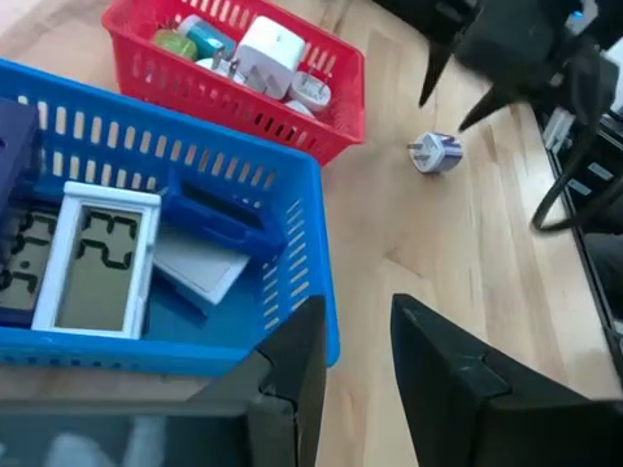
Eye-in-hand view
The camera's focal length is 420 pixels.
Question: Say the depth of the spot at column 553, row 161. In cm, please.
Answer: About 53.8 centimeters.

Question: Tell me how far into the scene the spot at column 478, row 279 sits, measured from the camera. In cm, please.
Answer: About 32.4 centimeters.

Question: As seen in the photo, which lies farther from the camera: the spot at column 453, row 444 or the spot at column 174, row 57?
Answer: The spot at column 174, row 57.

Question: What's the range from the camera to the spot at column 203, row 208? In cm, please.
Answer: About 19.6 centimeters.

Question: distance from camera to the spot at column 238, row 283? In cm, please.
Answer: About 22.2 centimeters.

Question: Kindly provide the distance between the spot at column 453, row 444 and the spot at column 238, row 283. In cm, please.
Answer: About 16.6 centimeters.

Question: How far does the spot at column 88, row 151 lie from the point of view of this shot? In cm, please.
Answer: About 19.7 centimeters.

